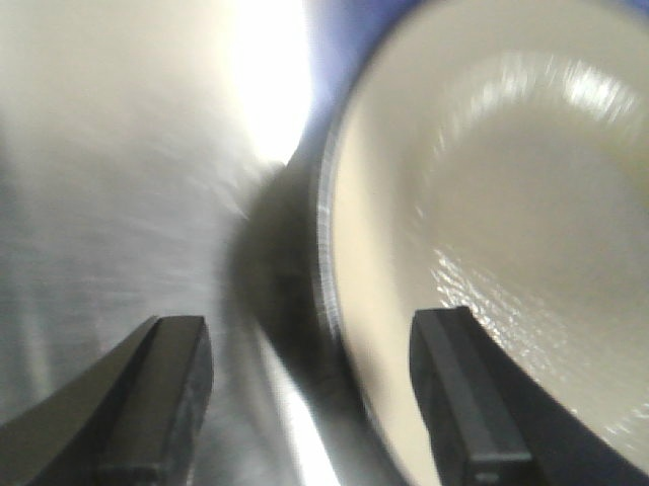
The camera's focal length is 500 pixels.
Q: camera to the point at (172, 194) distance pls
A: The point at (172, 194) sits about 19.0 cm away.
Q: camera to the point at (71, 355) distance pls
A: The point at (71, 355) sits about 16.7 cm away.
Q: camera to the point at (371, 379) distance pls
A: The point at (371, 379) sits about 15.0 cm away.
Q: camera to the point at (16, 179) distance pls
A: The point at (16, 179) sits about 17.6 cm away.
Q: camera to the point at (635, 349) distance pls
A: The point at (635, 349) sits about 19.3 cm away.
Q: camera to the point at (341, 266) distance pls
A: The point at (341, 266) sits about 15.4 cm away.
